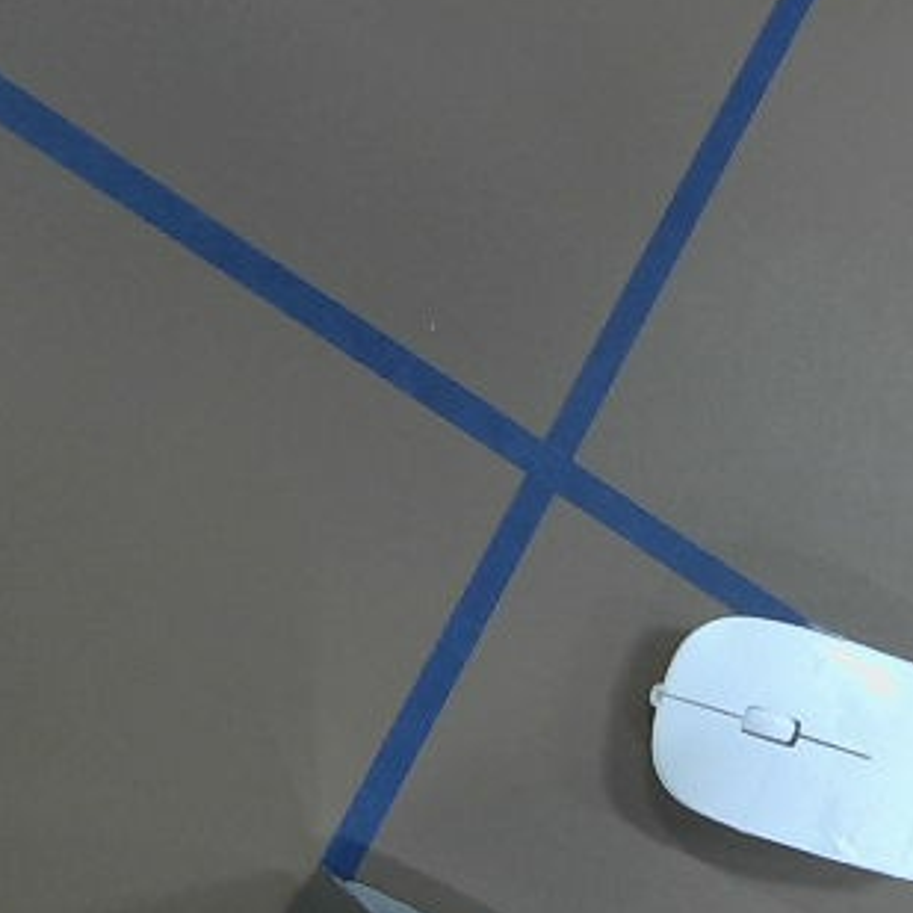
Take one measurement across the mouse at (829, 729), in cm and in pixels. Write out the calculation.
Physical size ~ 5.7 cm
Opposite edges: (790, 847), (857, 645)
Size in the image = sqrt((857 - 790)**2 + (847 - 645)**2) = 213 px
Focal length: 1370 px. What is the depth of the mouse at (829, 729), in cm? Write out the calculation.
Distance = focal length * physical size / size in the image = 1370 * 5.7 / 213 = 36.7 cm
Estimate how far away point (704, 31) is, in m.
0.386
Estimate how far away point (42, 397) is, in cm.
31.9
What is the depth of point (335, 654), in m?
0.343
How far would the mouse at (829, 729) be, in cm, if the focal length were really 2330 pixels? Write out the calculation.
Distance = focal length * physical size / size in the image = 2330 * 5.7 / 213 = 62.4 cm
